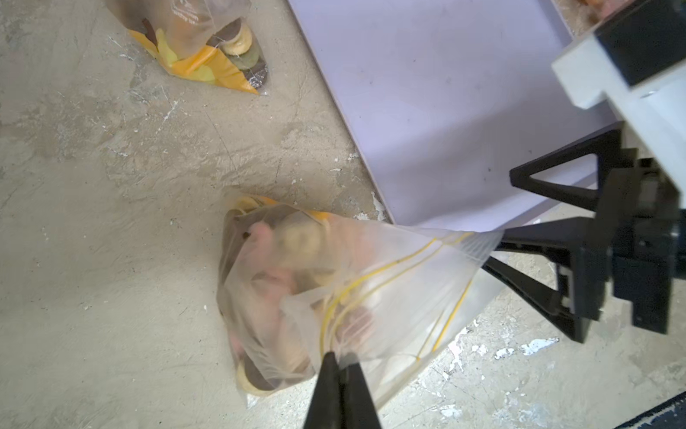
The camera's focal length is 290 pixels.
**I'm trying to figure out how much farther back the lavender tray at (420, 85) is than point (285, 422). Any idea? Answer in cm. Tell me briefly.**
by 4.7cm

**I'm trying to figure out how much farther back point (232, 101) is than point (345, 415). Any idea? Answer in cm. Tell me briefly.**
by 20.6cm

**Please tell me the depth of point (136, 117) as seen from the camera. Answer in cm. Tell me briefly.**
About 26.5cm.

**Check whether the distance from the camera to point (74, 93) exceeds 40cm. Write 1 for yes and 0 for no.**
0

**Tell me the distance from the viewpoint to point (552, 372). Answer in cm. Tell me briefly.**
That's 28.4cm.

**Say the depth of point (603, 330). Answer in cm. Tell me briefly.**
29.6cm, roughly.

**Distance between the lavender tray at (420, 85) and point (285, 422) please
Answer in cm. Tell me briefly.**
approx 32.1cm

